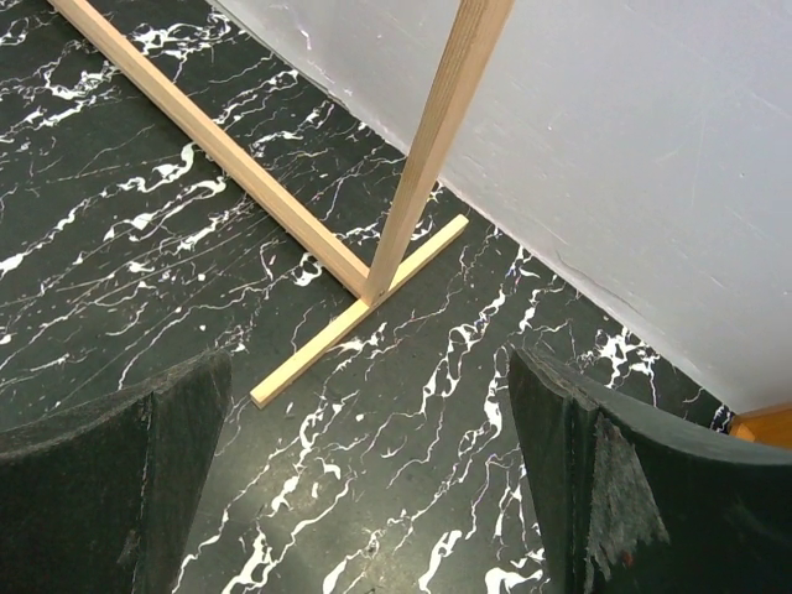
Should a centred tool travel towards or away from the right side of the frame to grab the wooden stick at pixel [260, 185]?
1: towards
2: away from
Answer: 2: away from
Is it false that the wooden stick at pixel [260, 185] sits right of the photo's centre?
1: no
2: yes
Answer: 2: yes
